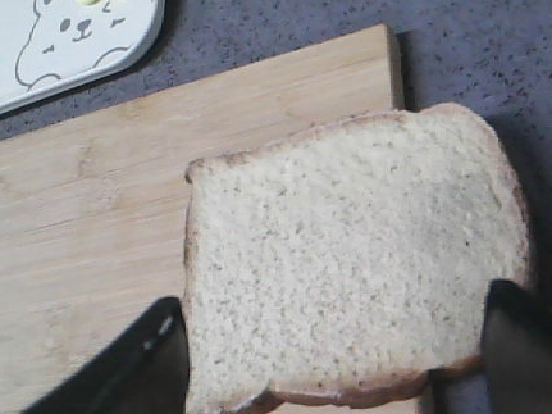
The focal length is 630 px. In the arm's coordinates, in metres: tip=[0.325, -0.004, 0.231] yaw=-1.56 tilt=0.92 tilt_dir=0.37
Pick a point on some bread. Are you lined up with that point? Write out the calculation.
Bread: pixel (350, 242)
Spot straight below the gripper: (505, 409)
Error right in the picture: about -0.040 m
Error up in the picture: about 0.057 m
Picture right, in the arm's axes = (cos(yaw), sin(yaw)) = (cos(-1.56), sin(-1.56)) = (0.011, -1.000)
Picture up, in the arm's axes = (-sin(yaw), cos(yaw)) = (1.000, 0.011)
Move = error right * picture right + error up * picture up = -0.040 * (0.011, -1.000) + 0.057 * (1.000, 0.011) = (0.057, 0.041) m
Target = tip + move = (0.325, -0.004) + (0.057, 0.041) = (0.382, 0.037) m
Distance to move = sqrt(0.057^2 + 0.041^2) = 0.070 m
Lined up (within 0.02 m)? 0.070 >= 0.02, so no
